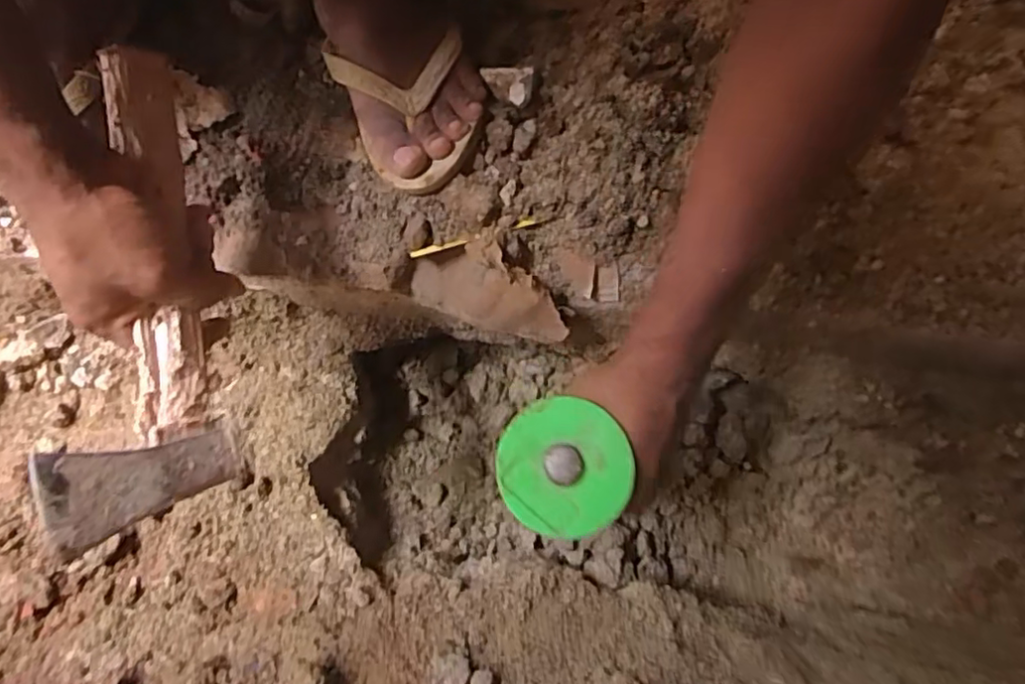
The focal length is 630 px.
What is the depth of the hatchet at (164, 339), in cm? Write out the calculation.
Opposite edges: (99, 54), (180, 501)
Physical size ≈ 26.4 cm
Apparent size = √((180 - 99)² + (501 - 54)²) = 454 px
Depth = focal length · physical size / apparent size = 630 · 26.4 / 454 = 36.6 cm
